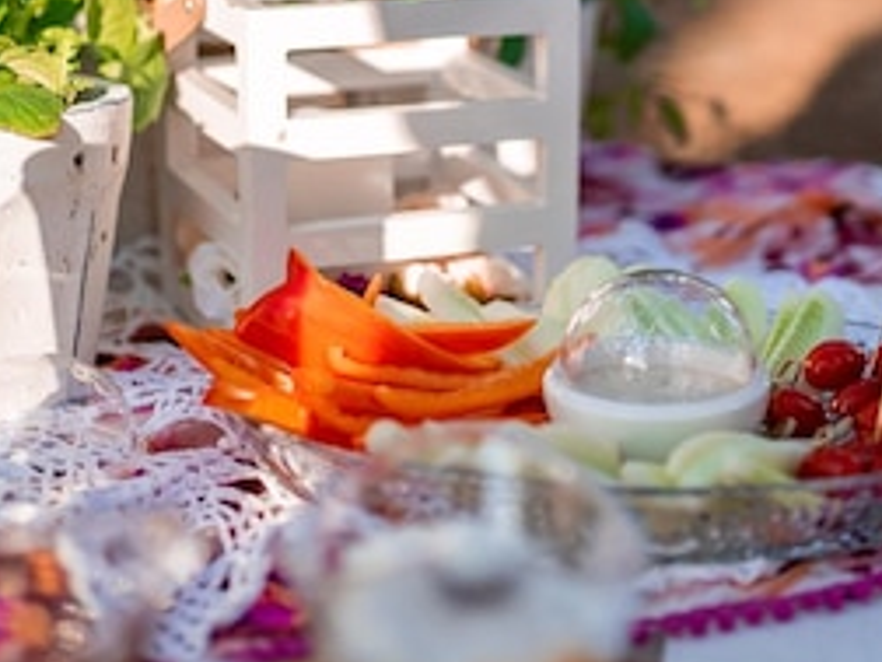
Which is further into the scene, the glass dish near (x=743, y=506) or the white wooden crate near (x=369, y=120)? white wooden crate
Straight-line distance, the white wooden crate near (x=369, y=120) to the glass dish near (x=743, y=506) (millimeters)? 378
